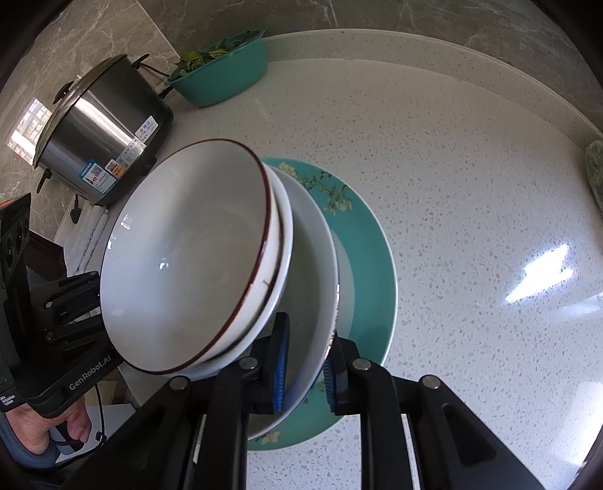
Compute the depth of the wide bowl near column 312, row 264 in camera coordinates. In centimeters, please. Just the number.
10.3
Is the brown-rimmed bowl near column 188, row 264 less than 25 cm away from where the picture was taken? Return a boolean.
true
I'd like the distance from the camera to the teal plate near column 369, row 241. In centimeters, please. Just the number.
12.5
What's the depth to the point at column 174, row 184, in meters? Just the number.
0.130
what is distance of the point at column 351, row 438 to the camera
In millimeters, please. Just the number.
128
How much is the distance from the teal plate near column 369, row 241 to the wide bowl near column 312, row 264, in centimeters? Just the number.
4.2
